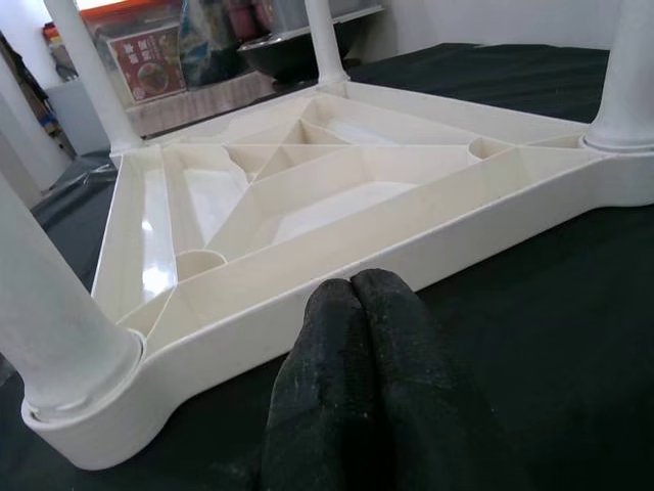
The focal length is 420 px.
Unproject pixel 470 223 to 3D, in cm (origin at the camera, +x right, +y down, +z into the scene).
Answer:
(7.4, -1.1, 22.1)

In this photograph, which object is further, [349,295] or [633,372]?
[633,372]

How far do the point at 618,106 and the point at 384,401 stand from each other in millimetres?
257

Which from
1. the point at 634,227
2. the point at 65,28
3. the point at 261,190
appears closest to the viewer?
the point at 634,227

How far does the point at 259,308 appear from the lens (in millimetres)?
192

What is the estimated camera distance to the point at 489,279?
0.730 ft

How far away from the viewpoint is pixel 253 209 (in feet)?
1.073

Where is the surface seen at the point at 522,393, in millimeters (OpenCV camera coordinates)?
(78, 60, 169)

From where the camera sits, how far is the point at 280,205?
1.118 feet

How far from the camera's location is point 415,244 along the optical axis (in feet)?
0.696

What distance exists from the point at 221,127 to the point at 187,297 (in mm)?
420

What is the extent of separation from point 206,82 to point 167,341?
1.281m

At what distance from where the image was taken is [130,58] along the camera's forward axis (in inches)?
49.11

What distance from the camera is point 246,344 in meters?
0.197

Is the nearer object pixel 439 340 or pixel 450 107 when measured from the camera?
pixel 439 340

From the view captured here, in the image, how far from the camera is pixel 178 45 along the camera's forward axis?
1.265 meters

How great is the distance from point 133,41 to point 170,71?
0.123 metres

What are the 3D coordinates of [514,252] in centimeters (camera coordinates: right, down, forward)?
(10.4, 0.4, 23.6)

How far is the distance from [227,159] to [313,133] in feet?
0.318

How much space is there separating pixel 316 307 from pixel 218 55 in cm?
140.7

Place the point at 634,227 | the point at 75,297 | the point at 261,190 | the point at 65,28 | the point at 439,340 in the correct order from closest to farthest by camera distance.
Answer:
the point at 439,340, the point at 75,297, the point at 634,227, the point at 261,190, the point at 65,28

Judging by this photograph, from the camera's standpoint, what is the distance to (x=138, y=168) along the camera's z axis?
1.803ft

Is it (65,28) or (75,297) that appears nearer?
(75,297)
